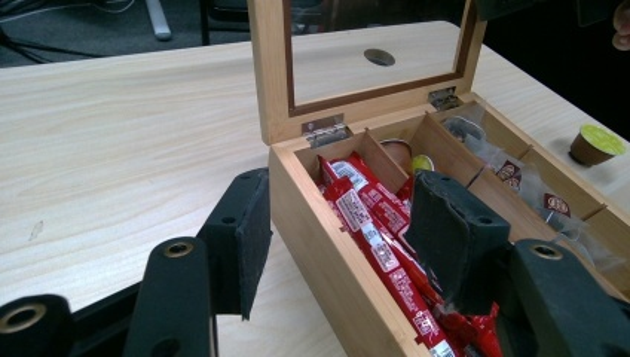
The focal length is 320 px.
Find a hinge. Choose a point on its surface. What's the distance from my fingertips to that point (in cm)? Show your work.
Where the fingertips would meet: pixel (342, 200), depth ≈ 11.4 cm
Hinge: pixel (324, 130), depth ≈ 24.8 cm
Ahead = object depth - fingertip depth = 24.8 - 11.4 = 13.4 cm
Right of the fingertips ≈ -0.2 cm
Down from the fingertips ≈ -4.5 cm
Total distance = √(ahead² + right² + down²) = √(13.4² + (-0.2)² + (-4.5)²) = 14.1 cm
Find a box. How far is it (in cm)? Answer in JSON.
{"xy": [366, 85], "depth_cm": 26.3}
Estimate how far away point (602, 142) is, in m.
0.383
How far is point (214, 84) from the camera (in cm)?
37.8
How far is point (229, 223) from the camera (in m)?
0.076
